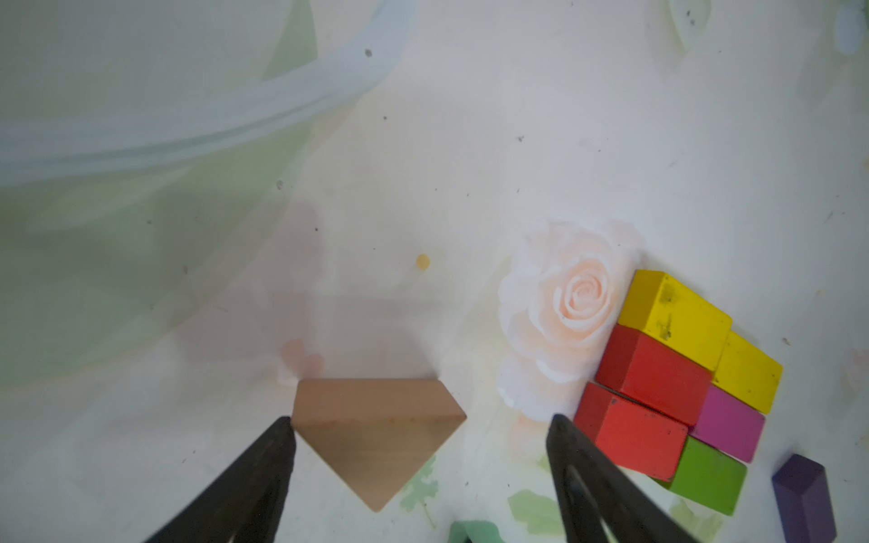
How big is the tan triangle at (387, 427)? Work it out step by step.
True size ≈ 4.3 cm
Opposite edges: (338, 378), (424, 464)
Apparent size = √((424 - 338)² + (464 - 378)²) = 122 px
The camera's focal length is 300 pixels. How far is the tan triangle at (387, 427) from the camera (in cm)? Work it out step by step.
Depth = focal length × true size / apparent size = 300 × 4.3 / 122 = 10.6 cm
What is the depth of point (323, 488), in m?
0.121
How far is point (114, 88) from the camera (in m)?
0.095
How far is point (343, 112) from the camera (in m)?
0.115
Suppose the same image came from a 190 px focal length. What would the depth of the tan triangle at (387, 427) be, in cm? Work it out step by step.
Depth = focal length × true size / apparent size = 190 × 4.3 / 122 = 6.7 cm
